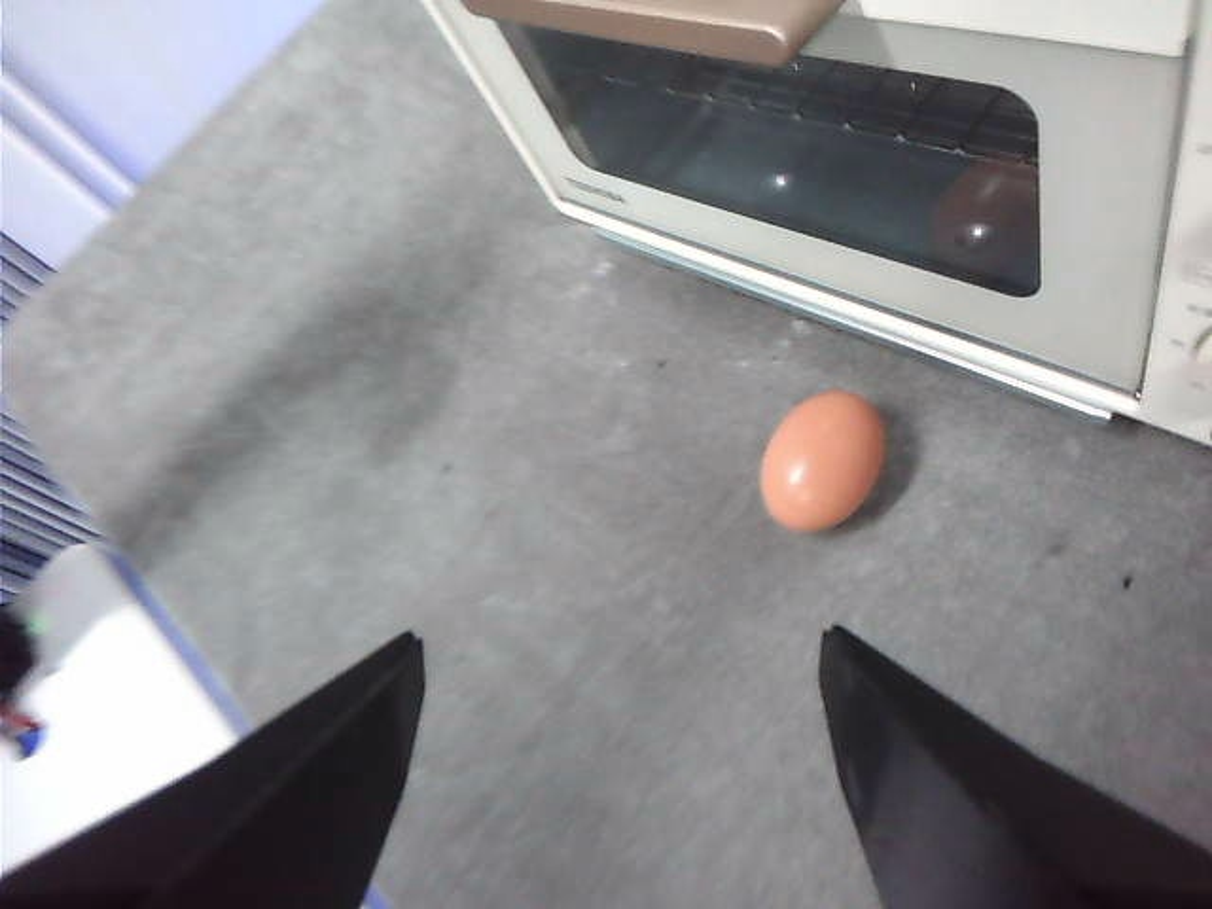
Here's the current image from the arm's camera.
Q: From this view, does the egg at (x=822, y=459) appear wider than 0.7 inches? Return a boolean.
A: true
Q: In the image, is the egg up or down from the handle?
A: down
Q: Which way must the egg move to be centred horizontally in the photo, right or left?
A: left
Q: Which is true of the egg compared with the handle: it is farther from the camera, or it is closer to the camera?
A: farther
